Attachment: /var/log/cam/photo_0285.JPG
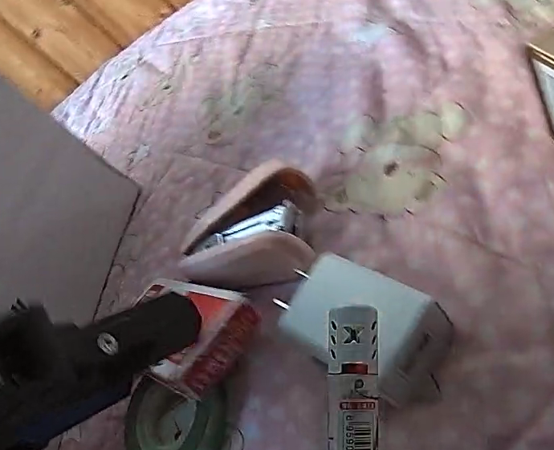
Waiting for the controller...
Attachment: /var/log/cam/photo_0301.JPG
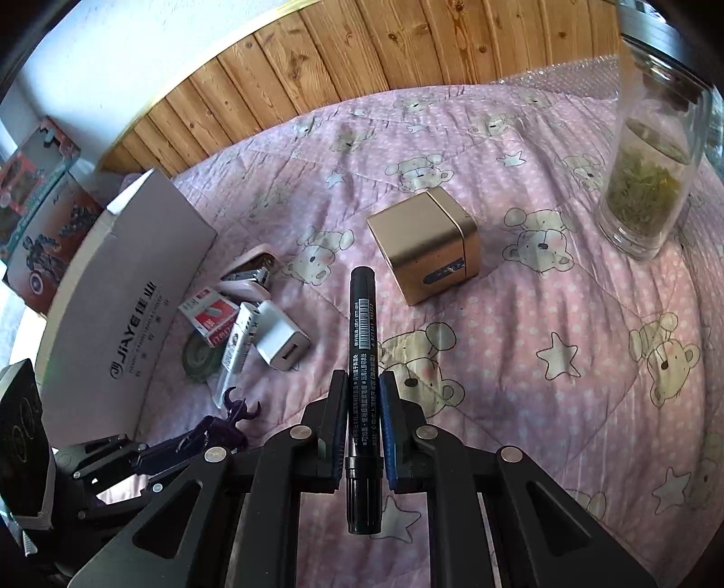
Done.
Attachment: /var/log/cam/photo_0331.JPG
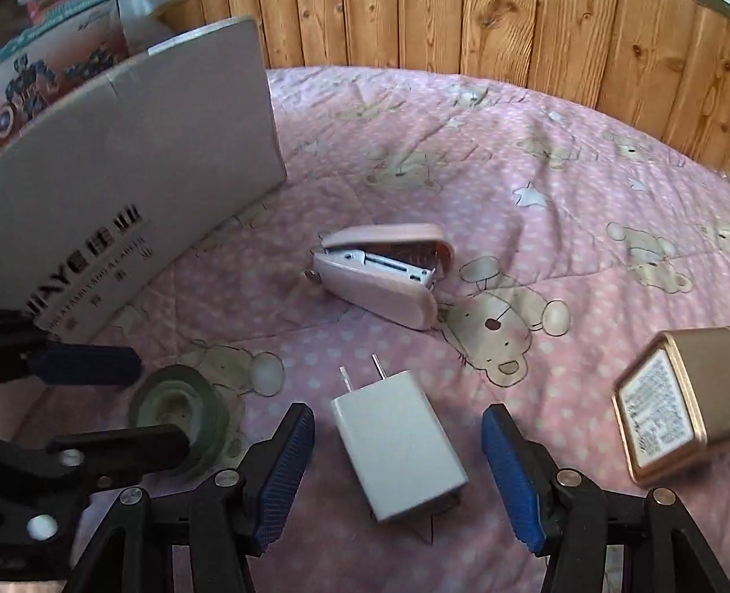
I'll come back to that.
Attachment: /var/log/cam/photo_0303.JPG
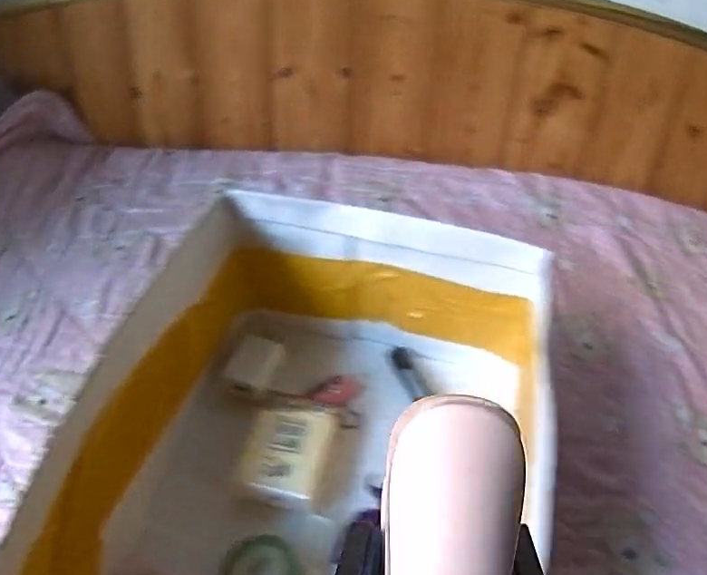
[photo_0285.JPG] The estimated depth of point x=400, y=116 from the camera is 7.9 inches.
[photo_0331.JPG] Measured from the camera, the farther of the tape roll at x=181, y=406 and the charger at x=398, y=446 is the tape roll.
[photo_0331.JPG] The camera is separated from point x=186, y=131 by 6.1 inches.
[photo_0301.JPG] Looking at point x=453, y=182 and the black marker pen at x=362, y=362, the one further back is point x=453, y=182.
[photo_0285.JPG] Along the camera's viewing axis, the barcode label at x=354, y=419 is 3.8 inches out.
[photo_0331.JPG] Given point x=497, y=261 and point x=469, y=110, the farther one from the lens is point x=469, y=110.
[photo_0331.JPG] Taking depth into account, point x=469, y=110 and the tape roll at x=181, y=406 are 13.3 inches apart.
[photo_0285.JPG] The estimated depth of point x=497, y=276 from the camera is 5.3 inches.
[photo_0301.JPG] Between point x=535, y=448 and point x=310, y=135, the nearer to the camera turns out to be point x=535, y=448.
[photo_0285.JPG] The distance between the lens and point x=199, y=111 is 12.4 inches.
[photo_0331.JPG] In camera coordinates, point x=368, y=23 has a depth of 15.2 inches.
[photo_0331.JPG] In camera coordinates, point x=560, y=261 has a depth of 6.3 inches.
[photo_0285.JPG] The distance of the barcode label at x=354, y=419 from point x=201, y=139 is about 8.7 inches.
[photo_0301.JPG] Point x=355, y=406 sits 4.3 inches from the camera.
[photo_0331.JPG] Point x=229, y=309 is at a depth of 6.4 inches.
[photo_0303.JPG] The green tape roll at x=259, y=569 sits 11.7 inches from the camera.
